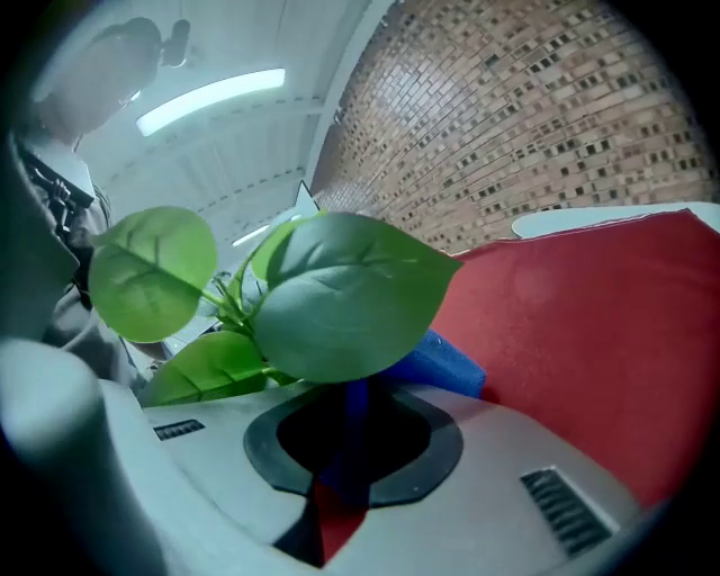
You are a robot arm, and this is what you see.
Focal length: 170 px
**Need to know the nearer one: point (401, 215) or point (234, 236).**
point (401, 215)

**Of point (284, 198) and point (322, 188), which is a longer way from the camera?**
point (284, 198)

**What is the depth value of point (419, 177)? Measure in m.**
1.41

